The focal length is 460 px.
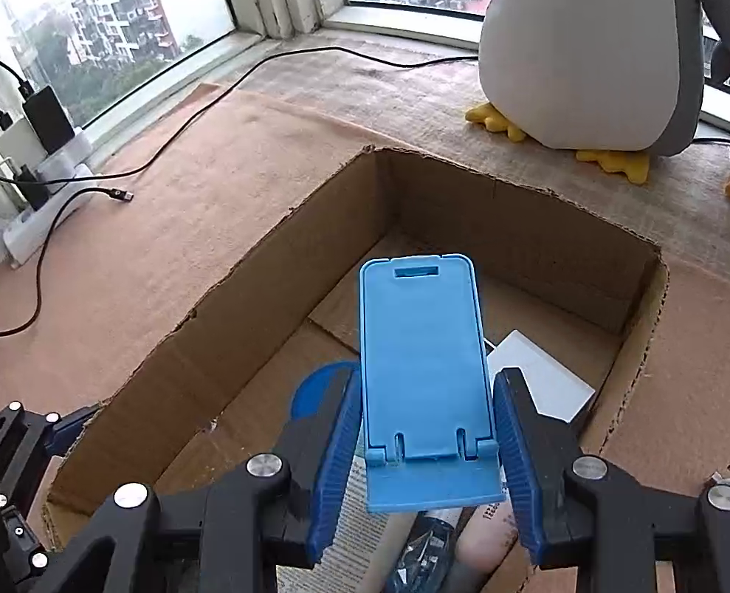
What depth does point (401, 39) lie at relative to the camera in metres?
0.466

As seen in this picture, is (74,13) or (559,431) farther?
(74,13)

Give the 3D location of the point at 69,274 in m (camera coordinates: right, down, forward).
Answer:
(-0.264, -0.014, 0.342)

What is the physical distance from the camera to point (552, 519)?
0.067m

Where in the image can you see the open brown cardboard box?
[638, 341]

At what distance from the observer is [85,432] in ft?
0.557

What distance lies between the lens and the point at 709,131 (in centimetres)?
28.4

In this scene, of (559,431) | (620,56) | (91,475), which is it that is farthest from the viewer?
(620,56)

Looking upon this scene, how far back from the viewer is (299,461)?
8.4 cm

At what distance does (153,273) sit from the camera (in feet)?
1.029

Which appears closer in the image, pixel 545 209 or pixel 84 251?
pixel 545 209

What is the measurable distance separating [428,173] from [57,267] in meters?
0.345

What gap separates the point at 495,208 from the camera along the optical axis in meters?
0.213

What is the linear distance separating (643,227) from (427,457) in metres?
0.226

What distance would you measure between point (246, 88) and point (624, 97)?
39.3 cm

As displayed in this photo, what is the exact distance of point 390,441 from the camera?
0.113 m

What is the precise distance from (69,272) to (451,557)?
1.211ft

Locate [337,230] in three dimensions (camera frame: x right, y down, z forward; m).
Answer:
(-0.015, -0.035, 0.245)
